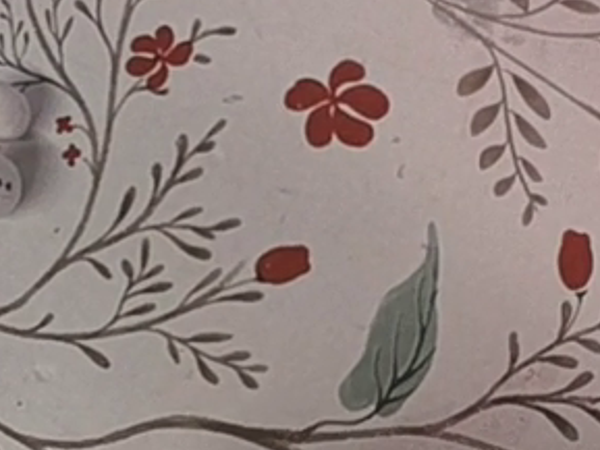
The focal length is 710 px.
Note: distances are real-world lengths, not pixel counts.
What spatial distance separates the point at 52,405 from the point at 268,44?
0.08 metres

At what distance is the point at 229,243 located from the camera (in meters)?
0.12

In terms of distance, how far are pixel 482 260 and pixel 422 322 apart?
1.4cm

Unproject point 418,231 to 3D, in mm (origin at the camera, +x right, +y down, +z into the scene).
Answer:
(20, 1, 116)

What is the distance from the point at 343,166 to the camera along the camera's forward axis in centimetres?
12.0

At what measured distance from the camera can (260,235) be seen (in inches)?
4.77

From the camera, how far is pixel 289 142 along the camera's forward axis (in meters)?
0.12

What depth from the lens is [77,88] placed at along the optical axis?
13.2cm

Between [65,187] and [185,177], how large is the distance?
0.02 meters

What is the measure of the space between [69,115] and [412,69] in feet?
0.21

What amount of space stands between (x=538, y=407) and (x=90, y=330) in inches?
3.12

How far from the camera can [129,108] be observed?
0.13m

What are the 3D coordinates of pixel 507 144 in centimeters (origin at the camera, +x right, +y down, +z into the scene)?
(3.5, -1.4, 11.6)

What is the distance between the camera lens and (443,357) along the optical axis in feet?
0.37

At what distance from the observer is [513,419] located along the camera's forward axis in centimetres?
10.9

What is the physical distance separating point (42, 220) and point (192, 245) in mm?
31

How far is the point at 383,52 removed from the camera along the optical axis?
12.2 cm

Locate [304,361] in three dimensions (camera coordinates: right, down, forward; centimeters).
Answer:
(0.1, 2.3, 11.6)
